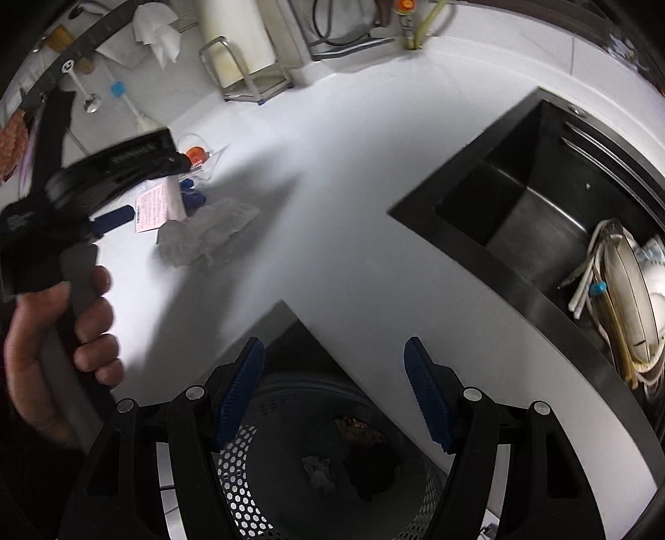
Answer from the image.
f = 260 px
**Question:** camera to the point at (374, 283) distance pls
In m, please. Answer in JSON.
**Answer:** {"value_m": 0.156}

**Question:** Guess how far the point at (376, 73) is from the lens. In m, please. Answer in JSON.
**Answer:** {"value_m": 0.322}

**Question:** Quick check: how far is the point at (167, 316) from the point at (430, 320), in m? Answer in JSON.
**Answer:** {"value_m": 0.213}

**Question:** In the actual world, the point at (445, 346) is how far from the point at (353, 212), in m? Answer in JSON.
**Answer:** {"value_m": 0.115}

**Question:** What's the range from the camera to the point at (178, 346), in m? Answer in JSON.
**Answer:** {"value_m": 0.176}

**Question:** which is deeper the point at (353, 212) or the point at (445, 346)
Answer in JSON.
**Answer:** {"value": "point at (353, 212)"}

